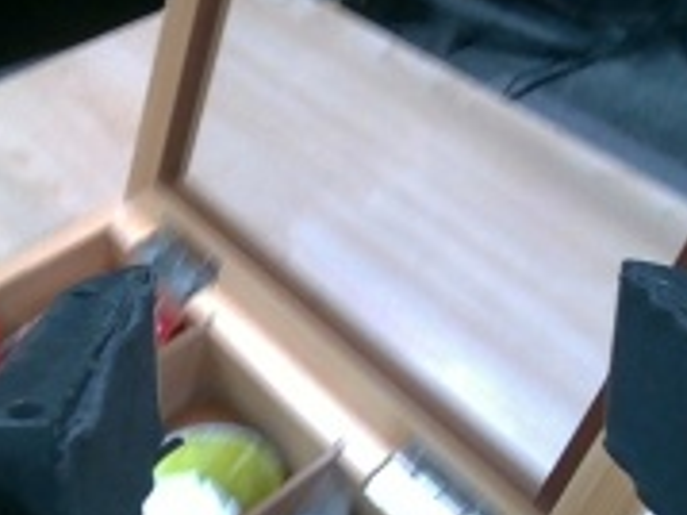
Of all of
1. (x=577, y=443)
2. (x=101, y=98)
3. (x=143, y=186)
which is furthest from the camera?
(x=101, y=98)

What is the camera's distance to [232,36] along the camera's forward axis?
0.31m

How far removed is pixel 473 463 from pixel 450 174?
0.09 m

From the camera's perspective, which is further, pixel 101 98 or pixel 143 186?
pixel 101 98

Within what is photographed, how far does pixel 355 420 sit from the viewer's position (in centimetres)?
26.8

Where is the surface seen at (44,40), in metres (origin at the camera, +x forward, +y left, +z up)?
(1.415, 0.515, 0.373)

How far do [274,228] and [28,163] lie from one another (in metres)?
0.24

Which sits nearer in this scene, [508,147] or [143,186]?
[508,147]

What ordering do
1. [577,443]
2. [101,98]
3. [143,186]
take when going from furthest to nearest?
[101,98]
[143,186]
[577,443]

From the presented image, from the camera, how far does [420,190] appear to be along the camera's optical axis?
0.27 m

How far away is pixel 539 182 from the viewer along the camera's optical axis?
0.25 metres

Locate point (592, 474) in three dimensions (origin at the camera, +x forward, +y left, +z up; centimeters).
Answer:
(21.7, -6.4, -5.6)

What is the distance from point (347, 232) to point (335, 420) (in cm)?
6.2

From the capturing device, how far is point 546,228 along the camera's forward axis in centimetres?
24.6

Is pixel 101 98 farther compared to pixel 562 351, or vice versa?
pixel 101 98

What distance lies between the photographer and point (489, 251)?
0.25 metres

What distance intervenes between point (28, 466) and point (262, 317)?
0.739 ft

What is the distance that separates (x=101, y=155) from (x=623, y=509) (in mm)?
362

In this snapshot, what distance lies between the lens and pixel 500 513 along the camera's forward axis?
237 millimetres

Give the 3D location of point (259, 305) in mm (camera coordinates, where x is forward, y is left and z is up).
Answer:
(295, 30, -17)

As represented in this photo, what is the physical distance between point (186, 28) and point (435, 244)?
0.12 meters

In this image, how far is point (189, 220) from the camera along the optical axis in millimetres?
318

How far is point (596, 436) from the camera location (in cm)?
21.4
